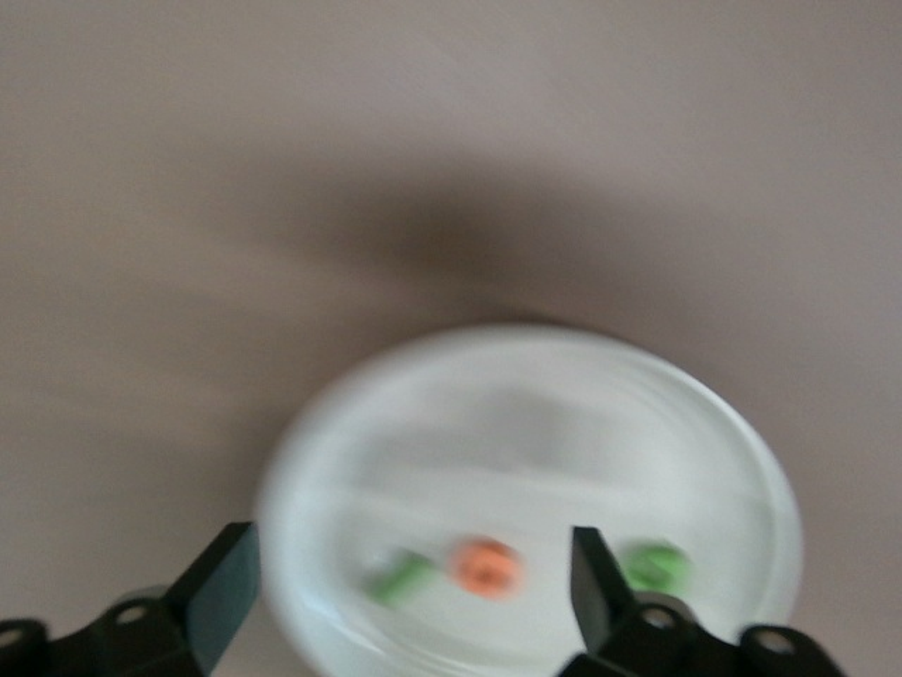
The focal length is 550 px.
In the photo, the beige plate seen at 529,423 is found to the right of the gripper.
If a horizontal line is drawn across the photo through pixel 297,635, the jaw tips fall above it.
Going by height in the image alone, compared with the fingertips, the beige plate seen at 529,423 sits higher.
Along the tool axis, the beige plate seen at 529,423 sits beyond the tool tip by 4.9 centimeters.
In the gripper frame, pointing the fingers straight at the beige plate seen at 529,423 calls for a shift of 4.0 centimeters to the right and 2.2 centimeters up.
